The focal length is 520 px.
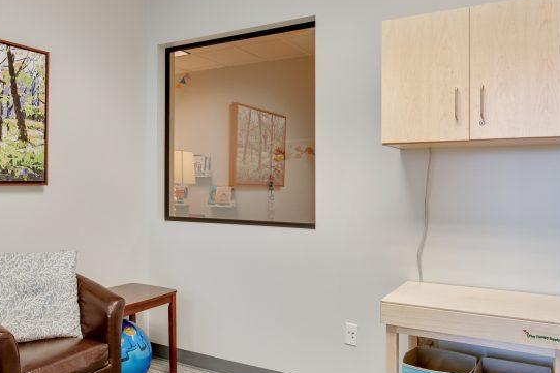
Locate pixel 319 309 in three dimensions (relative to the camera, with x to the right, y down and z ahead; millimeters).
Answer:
(225, 715, 3093)

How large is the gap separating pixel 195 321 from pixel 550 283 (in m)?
2.14

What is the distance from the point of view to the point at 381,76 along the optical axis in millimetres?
2565

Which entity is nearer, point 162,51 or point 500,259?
point 500,259

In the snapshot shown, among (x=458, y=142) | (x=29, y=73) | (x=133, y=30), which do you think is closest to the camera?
(x=458, y=142)

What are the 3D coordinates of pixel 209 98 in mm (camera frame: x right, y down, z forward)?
(-517, -639, 3676)

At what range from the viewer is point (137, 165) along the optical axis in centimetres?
367

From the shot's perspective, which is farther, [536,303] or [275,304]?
[275,304]

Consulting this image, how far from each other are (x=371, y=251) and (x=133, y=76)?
203 centimetres

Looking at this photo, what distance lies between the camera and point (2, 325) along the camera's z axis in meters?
2.29

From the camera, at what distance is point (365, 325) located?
2956 mm

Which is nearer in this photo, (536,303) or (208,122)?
(536,303)

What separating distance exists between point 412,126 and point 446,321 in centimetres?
86

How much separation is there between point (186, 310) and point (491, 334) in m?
2.06

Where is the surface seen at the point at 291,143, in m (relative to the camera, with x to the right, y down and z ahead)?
(0.07, -0.28, 3.32)

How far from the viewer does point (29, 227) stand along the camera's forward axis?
2.88 meters

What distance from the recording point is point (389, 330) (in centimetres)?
236

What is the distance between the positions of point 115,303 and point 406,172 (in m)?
1.66

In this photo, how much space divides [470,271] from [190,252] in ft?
5.89

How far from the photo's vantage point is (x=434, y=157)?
2.75 meters

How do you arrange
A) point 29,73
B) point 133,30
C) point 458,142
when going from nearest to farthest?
point 458,142 < point 29,73 < point 133,30

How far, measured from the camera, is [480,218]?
8.70ft

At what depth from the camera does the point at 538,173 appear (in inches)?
99.5
